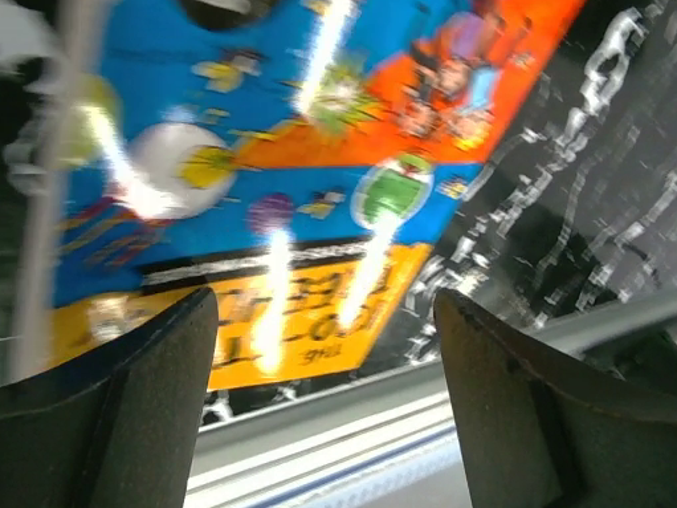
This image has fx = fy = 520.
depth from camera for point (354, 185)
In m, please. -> 0.157 metres.
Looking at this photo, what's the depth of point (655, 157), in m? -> 0.283 metres.
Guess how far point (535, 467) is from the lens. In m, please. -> 0.083 metres.
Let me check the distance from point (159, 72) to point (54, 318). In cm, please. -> 8.6 centimetres.
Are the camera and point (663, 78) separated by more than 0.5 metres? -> Nope.
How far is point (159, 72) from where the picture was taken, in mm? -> 118 millimetres.
